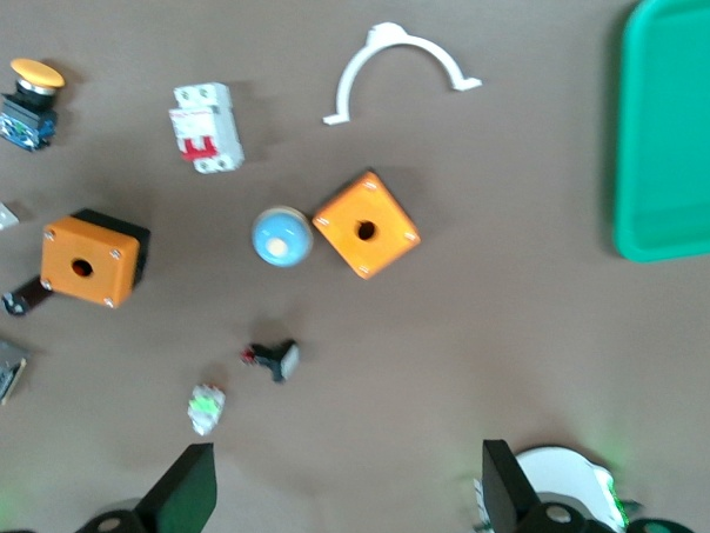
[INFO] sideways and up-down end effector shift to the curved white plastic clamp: 2.2 cm right; 25.9 cm up.
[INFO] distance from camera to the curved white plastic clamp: 41.7 cm.
